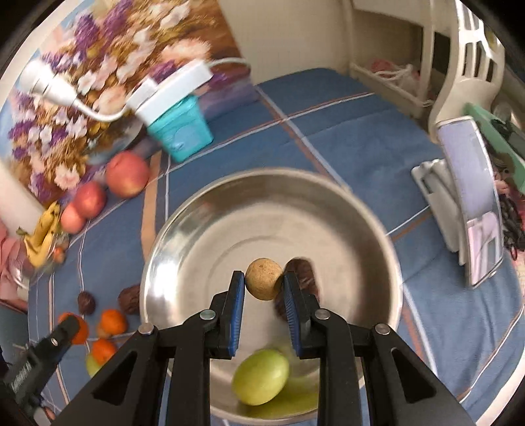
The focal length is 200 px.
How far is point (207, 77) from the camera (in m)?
0.21
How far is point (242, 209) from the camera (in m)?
0.21
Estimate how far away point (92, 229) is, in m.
0.29
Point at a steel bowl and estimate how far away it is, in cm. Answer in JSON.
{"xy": [281, 215], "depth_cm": 20.1}
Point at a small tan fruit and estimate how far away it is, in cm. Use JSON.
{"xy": [263, 275], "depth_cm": 11.5}
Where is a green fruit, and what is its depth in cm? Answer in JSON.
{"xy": [261, 376], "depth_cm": 11.4}
